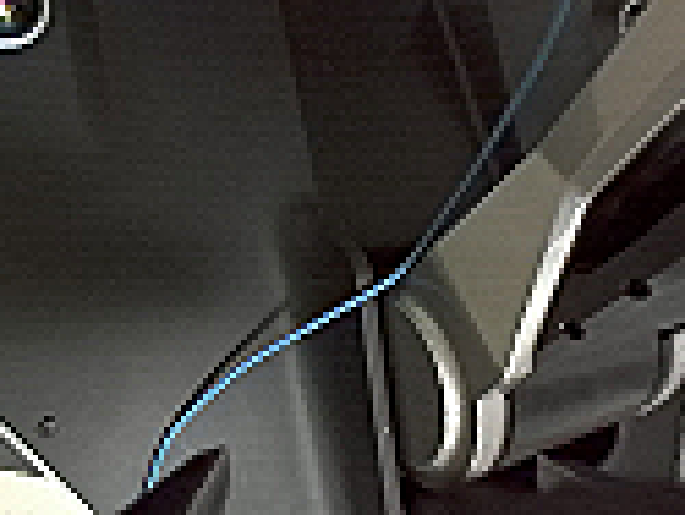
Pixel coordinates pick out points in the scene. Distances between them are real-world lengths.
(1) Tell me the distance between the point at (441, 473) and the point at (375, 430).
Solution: around 4.2cm
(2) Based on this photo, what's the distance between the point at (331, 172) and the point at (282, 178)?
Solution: around 5.1cm
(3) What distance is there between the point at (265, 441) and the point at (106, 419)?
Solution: around 8.9cm
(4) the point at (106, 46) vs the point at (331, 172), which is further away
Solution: the point at (331, 172)
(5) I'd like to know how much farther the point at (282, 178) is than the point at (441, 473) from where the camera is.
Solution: around 4.2cm
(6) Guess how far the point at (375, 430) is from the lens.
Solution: around 29.1cm
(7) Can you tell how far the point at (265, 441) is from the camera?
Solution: around 28.4cm
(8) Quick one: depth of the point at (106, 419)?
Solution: around 26.1cm
